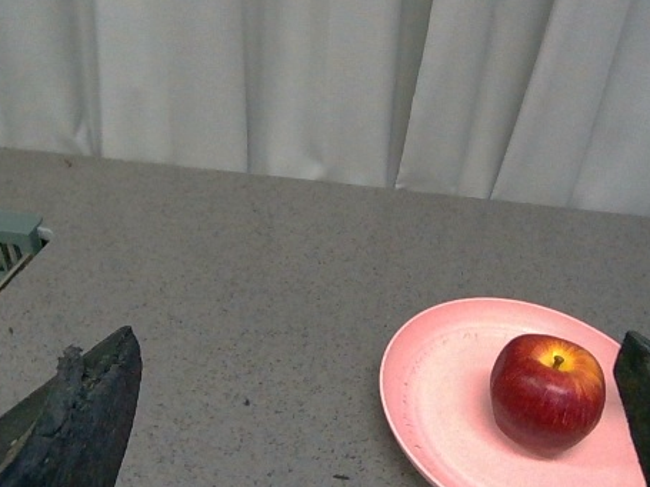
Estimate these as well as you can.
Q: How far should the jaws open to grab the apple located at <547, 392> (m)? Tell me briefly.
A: The apple located at <547, 392> has a width of 0.07 m.
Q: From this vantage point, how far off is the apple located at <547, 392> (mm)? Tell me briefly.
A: The distance between the lens and the apple located at <547, 392> is 381 mm.
